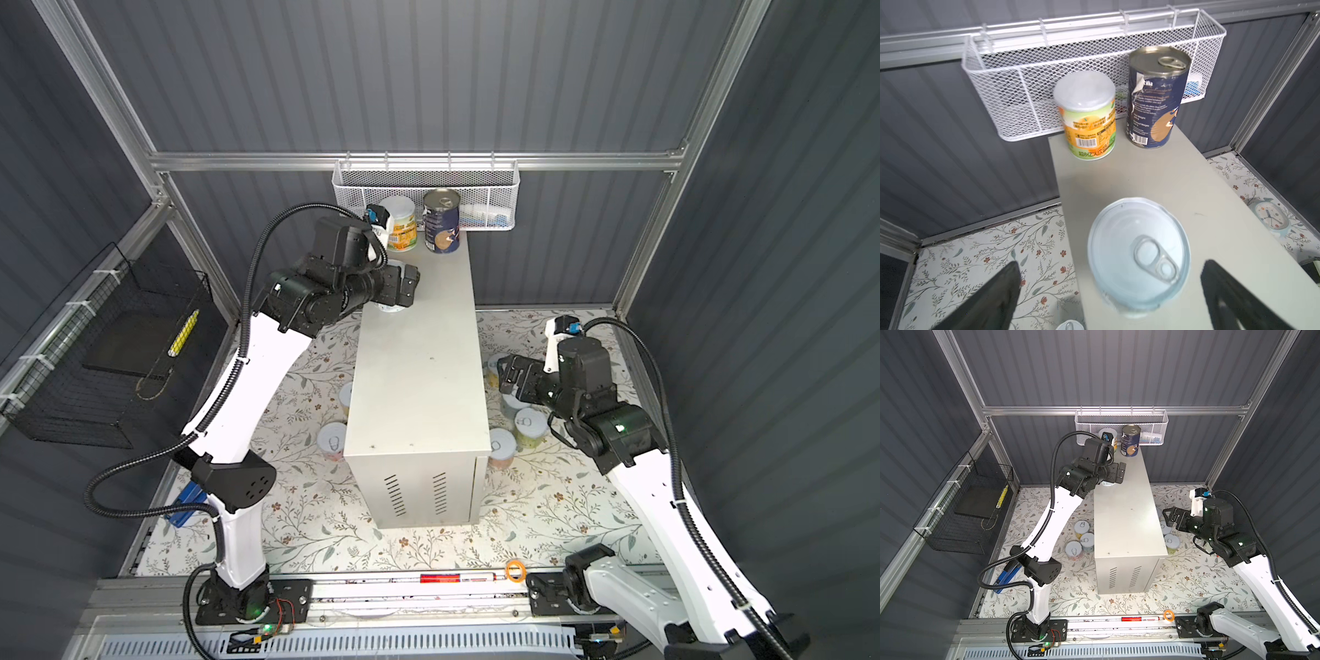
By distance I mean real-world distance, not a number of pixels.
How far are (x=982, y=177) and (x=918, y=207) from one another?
0.185 m

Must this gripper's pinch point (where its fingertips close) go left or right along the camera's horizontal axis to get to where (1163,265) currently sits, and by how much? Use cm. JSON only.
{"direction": "right", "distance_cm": 4.1}

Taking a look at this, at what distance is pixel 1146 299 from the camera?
11.6 cm

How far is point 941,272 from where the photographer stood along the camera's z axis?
0.528 meters

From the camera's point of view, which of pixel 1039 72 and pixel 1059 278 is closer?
pixel 1039 72

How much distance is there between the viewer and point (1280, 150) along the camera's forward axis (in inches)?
23.97

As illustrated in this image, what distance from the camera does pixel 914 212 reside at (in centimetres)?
53.5

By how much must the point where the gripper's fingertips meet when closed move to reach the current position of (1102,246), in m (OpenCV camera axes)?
(-0.003, 0.006, 0.045)

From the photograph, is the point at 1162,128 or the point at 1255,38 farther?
the point at 1255,38

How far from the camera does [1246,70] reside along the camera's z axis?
512 millimetres

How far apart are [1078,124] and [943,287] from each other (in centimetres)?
58.4

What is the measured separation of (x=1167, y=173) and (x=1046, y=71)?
0.207 metres

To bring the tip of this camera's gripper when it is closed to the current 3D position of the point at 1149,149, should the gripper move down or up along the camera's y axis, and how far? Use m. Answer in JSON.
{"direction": "up", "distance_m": 0.073}

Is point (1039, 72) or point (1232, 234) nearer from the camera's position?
point (1232, 234)

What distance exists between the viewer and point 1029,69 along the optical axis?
243 millimetres

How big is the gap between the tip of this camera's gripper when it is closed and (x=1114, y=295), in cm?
3.6

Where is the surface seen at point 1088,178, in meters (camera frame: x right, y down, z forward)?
(-0.015, 0.018, 0.252)

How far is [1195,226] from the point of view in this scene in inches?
7.97

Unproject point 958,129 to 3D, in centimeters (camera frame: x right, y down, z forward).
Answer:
(-29.7, -7.0, 40.9)

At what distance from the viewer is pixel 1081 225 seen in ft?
0.700

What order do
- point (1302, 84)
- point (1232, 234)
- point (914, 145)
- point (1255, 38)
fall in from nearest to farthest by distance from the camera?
point (1232, 234) → point (914, 145) → point (1255, 38) → point (1302, 84)

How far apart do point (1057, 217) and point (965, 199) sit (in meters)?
0.264

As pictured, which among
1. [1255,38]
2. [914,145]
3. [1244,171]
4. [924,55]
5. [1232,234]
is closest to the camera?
[1232,234]

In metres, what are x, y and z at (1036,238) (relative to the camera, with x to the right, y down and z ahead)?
(-0.191, 0.205, 0.570)

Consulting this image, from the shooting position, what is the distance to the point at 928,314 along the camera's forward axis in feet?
1.549

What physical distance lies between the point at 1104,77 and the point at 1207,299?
0.227 m

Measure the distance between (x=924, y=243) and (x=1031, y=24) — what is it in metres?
0.684
